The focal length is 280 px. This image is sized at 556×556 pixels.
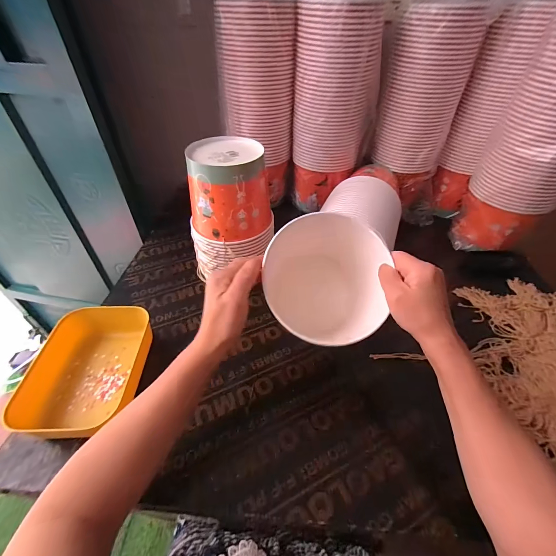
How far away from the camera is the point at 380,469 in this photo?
36.5 centimetres

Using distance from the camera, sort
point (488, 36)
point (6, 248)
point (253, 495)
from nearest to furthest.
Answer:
point (253, 495) → point (488, 36) → point (6, 248)

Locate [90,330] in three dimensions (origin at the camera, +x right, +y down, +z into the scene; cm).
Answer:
(-30.4, 8.5, 46.2)

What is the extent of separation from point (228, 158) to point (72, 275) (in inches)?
31.30

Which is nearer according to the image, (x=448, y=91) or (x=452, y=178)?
(x=448, y=91)

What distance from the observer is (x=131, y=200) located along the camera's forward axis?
65.5 cm

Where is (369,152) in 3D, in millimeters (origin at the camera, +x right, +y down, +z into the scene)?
(227, -310, 704)

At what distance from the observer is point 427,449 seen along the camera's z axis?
0.385 meters

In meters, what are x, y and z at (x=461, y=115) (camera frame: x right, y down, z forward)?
(0.412, -0.363, 0.638)

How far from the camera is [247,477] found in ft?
1.185

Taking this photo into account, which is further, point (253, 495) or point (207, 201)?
point (207, 201)

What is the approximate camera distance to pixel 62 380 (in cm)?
42.8

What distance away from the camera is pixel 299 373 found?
0.456m

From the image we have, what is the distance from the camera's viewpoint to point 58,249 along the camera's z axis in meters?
0.878

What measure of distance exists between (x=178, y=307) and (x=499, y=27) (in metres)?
0.796

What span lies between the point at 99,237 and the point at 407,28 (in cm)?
88.8

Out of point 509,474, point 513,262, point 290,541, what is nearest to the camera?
point 509,474

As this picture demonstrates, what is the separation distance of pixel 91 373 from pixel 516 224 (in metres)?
0.825

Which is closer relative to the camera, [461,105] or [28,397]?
[28,397]

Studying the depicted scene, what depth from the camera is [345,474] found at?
359 mm

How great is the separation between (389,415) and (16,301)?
55.73 inches

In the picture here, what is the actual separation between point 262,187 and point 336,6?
0.328 m

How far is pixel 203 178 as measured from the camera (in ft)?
1.485
